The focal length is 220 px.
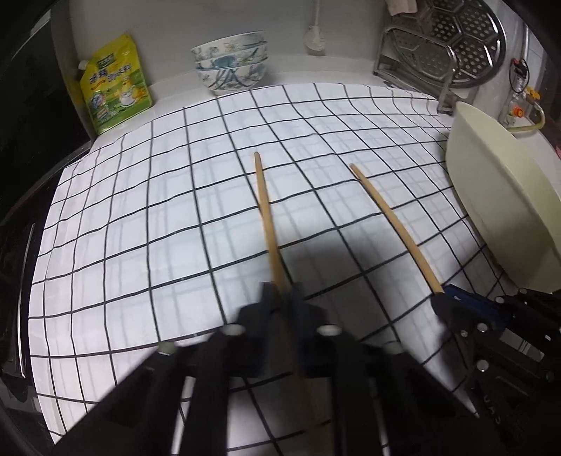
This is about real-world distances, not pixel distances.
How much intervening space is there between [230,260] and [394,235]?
125mm

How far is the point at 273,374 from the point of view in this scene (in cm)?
10.4

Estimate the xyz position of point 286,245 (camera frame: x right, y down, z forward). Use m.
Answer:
(0.005, 0.007, 0.148)

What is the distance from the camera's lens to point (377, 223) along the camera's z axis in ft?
0.519

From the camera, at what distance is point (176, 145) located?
0.692 feet

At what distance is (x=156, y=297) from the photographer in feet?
0.411

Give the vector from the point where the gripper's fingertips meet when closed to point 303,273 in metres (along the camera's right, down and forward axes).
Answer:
(0.016, -0.010, 0.007)

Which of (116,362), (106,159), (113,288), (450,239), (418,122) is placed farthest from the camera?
(418,122)

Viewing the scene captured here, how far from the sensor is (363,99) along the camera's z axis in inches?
10.70

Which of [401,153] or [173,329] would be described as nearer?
[173,329]

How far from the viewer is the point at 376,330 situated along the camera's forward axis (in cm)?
11.6

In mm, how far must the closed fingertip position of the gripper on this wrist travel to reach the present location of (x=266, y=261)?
22

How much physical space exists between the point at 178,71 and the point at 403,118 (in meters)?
0.414

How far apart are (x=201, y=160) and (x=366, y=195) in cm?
16.0

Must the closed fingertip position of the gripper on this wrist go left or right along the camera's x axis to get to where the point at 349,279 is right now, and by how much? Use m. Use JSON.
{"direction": "right", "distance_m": 0.046}

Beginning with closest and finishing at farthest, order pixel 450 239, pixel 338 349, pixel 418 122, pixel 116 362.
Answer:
pixel 338 349 → pixel 116 362 → pixel 450 239 → pixel 418 122

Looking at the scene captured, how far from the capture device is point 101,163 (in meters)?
0.200

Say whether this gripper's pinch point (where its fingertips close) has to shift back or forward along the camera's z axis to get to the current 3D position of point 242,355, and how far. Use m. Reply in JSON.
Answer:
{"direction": "back", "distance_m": 0.060}

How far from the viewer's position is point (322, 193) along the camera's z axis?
6.81 inches

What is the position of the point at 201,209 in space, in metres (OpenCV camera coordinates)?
(-0.063, -0.021, 0.164)

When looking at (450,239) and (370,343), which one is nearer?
(370,343)

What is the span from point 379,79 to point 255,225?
523mm

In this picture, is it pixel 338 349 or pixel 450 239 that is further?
pixel 450 239

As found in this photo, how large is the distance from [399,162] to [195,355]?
24.7 cm

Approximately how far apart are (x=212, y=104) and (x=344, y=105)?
0.187m

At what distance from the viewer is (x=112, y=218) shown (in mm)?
160

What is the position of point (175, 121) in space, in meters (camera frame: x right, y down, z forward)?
(-0.136, -0.149, 0.228)
